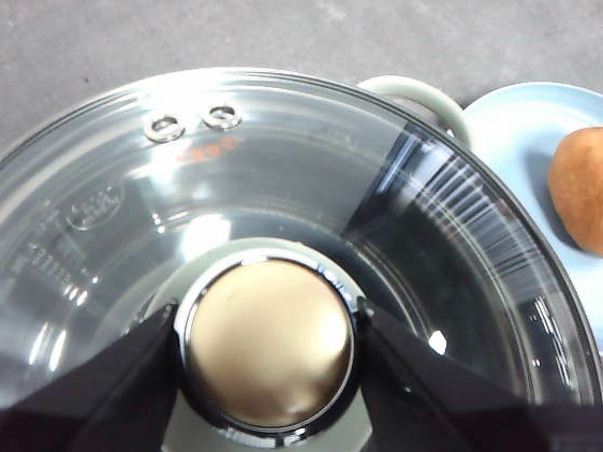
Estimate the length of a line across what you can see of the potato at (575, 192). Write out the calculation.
Actual span: about 7.5 cm
Edge pixels: (575, 131), (575, 242)
Apparent span = 242 - 131 = 111 px
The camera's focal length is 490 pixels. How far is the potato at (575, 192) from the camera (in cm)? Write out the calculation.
Depth = focal length * actual span / apparent span = 490 * 7.5 / 111 = 33.1 cm
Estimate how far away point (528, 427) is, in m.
0.067
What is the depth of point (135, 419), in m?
0.099
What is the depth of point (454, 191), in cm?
20.2
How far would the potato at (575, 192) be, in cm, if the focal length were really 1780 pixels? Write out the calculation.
Depth = focal length * actual span / apparent span = 1780 * 7.5 / 111 = 120.3 cm
